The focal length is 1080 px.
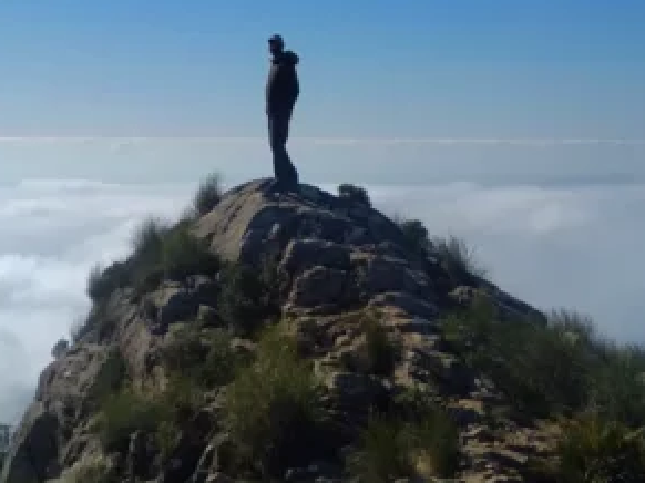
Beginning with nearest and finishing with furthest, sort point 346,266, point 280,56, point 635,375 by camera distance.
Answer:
point 635,375 → point 346,266 → point 280,56

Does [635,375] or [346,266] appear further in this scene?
[346,266]

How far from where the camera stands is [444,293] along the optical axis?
14.0 metres

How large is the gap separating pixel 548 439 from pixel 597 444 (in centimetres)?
79

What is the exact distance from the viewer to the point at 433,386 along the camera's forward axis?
34.9ft

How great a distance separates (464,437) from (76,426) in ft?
18.7

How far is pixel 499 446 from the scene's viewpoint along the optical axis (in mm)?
9520

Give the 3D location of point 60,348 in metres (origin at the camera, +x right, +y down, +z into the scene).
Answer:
(-4.23, 1.74, 17.19)

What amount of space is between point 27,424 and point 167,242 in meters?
3.17

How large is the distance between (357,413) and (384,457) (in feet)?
3.92

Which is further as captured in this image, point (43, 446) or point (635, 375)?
point (43, 446)

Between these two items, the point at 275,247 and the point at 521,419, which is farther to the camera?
the point at 275,247

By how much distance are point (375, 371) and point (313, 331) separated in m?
1.24

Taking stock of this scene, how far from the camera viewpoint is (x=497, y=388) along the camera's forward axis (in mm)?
10701

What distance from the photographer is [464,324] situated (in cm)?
1175

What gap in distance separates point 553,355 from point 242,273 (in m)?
3.97

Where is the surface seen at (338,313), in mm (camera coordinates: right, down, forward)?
(174, 839, 12525)

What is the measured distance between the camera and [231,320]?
1271cm

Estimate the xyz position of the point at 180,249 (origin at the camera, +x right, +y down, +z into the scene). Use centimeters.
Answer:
(-194, 11, 1461)

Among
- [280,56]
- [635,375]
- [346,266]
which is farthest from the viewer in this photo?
[280,56]

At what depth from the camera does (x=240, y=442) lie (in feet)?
33.5

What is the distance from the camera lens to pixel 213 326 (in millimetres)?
12782

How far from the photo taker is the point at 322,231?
14368 millimetres
